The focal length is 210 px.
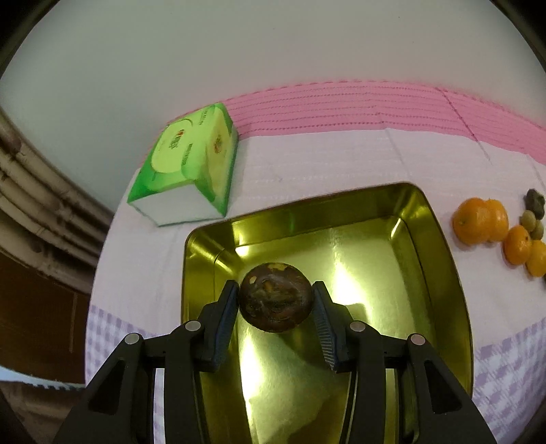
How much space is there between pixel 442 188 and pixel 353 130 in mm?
124

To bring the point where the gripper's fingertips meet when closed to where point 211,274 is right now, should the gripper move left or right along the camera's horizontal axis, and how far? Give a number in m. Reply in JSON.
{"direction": "left", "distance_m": 0.052}

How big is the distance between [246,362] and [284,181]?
6.80 inches

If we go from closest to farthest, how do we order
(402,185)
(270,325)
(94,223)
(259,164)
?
(270,325), (402,185), (259,164), (94,223)

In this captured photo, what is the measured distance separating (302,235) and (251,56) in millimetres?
308

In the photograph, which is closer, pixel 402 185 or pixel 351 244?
pixel 402 185

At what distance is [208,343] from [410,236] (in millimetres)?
162

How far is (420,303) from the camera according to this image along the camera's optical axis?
0.127 meters

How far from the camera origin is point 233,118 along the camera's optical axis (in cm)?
29.5

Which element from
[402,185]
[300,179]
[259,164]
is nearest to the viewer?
[402,185]

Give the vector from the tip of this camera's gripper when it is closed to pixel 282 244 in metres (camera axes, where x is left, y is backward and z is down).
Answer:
(-0.007, -0.048, -0.025)

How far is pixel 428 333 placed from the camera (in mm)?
114

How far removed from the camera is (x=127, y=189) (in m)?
0.302

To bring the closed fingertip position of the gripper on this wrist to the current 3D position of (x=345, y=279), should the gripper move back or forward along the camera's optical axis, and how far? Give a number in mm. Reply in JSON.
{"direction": "forward", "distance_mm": 23}

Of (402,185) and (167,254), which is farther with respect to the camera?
(167,254)

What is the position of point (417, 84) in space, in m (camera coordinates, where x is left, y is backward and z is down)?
(-0.255, -0.237, -0.263)

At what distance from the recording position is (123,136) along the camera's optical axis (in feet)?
1.341

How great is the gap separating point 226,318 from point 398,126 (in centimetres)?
27.7

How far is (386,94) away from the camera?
240 millimetres

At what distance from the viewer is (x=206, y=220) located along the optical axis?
21.5cm

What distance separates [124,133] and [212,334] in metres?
0.570

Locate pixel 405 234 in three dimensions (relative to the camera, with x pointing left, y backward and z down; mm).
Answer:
(-110, -151, 2)

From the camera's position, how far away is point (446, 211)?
14.9cm

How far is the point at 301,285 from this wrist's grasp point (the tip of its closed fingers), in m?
0.030

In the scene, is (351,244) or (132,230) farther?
(132,230)

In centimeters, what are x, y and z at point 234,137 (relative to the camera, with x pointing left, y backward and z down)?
(5.0, -25.0, -12.3)

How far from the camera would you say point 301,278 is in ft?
0.359
